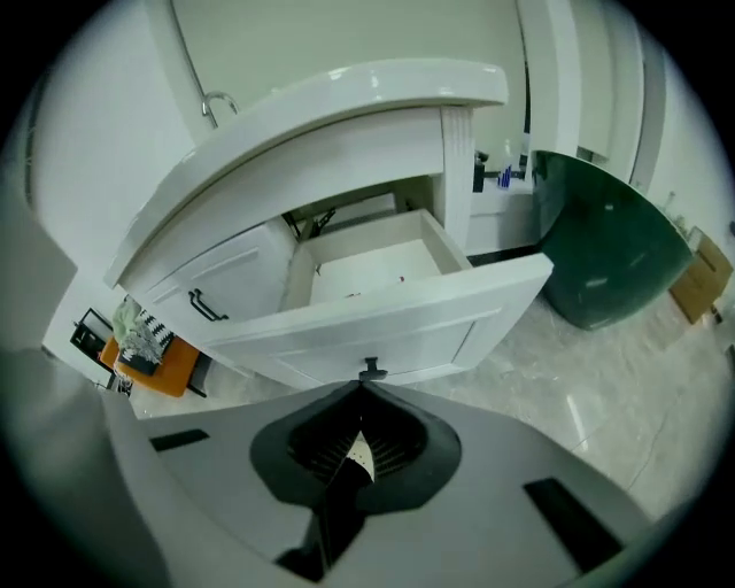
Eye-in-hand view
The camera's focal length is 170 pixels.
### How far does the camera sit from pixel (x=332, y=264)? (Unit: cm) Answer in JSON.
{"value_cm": 35.5}

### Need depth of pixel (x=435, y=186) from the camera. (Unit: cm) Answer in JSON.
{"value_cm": 24.9}

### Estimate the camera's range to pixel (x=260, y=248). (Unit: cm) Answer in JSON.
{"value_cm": 28.2}

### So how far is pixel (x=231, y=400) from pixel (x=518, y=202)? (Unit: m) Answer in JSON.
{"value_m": 1.859}

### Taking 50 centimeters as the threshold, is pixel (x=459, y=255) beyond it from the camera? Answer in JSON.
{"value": false}

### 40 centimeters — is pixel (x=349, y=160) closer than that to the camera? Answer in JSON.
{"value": true}

